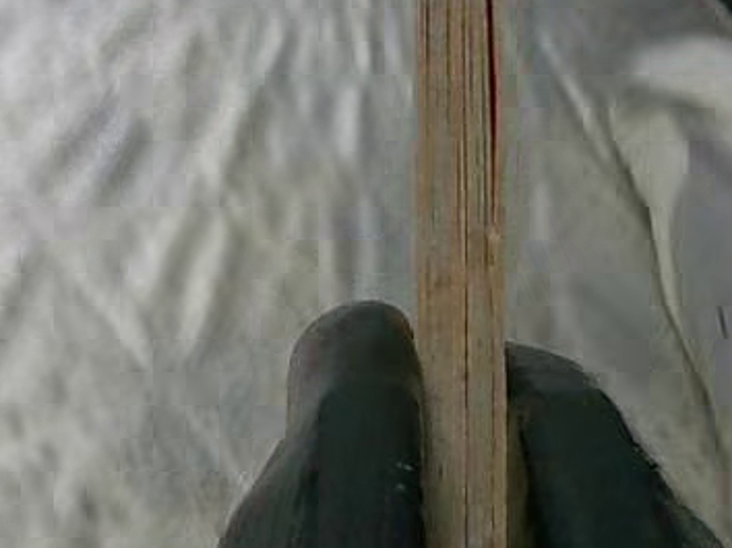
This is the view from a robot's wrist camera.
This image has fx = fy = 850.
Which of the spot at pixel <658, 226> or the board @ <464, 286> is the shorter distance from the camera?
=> the board @ <464, 286>
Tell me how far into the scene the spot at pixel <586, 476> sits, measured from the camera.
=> about 6.4 cm
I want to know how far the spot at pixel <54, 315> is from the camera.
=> about 35.1 cm
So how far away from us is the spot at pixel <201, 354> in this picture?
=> about 36.3 cm
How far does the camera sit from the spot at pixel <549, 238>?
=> about 55.1 cm
